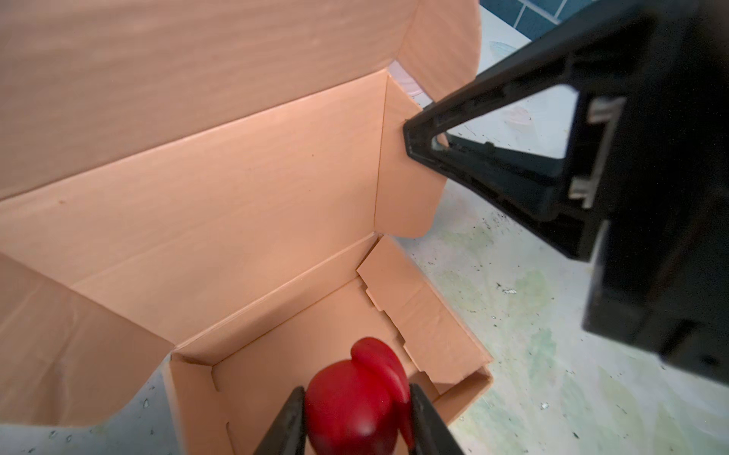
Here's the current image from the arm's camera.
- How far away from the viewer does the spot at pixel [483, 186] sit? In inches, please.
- Around 4.1 in.
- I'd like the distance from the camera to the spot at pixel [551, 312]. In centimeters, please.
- I'd estimate 21.3 cm.
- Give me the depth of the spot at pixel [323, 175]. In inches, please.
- Estimated at 4.8 in.
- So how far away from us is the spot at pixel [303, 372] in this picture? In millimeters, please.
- It's roughly 182 mm from the lens.
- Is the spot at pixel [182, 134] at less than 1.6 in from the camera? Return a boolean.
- False
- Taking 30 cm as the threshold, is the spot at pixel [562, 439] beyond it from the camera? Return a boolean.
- False
